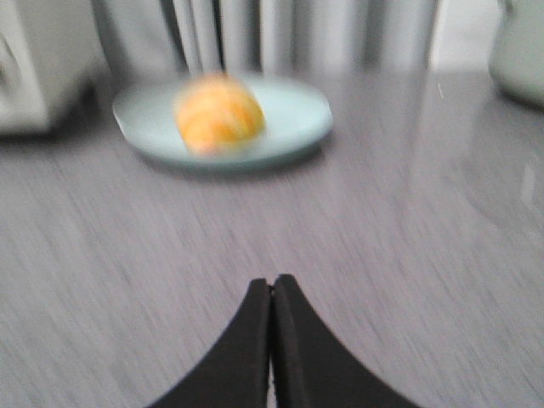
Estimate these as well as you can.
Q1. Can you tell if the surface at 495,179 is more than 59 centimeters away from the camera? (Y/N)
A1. N

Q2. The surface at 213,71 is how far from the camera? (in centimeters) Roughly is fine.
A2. 64 centimeters

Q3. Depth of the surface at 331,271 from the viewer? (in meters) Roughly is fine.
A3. 0.24 meters

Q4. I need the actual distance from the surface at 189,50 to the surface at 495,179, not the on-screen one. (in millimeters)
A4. 460 millimeters

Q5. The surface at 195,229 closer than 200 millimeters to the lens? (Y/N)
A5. N

